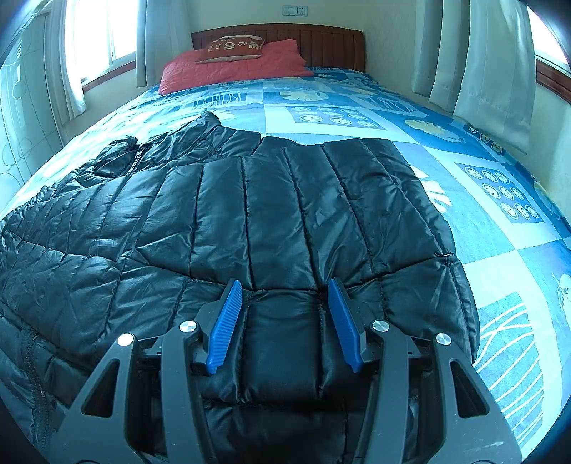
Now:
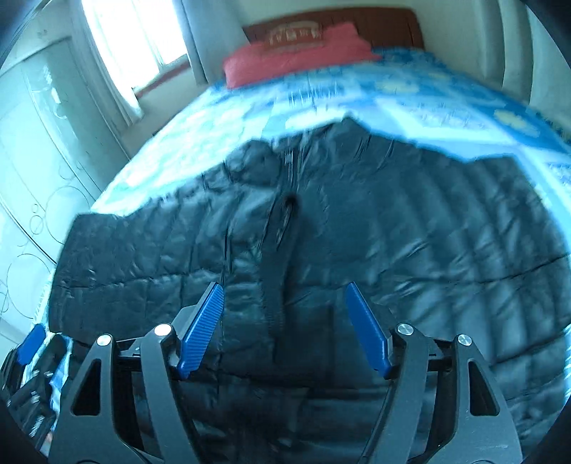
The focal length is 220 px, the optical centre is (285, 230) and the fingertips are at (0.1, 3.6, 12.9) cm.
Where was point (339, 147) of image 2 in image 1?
[184, 139]
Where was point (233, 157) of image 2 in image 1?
[103, 151]
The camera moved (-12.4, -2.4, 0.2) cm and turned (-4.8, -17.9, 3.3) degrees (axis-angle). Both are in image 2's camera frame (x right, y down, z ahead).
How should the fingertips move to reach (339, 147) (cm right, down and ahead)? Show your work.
In image 1: (184, 139)
Lens distortion: too large to triangulate
Depth ≈ 24.8 cm
Right of the camera ≈ 6.5 cm
Down from the camera ≈ -10.1 cm
From the fingertips = (right, down, depth) - fingertips = (6.5, -10.1, 24.8) - (0.1, 3.6, 12.9) = (6.4, -13.7, 11.9) cm
Between the fingers? no
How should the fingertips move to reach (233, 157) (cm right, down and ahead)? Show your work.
In image 1: (103, 151)
Lens distortion: too large to triangulate
Depth ≈ 28.9 cm
Right of the camera ≈ -7.3 cm
Down from the camera ≈ -10.2 cm
From the fingertips = (right, down, depth) - fingertips = (-7.3, -10.2, 28.9) - (0.1, 3.6, 12.9) = (-7.4, -13.8, 16.0) cm
Between the fingers? no
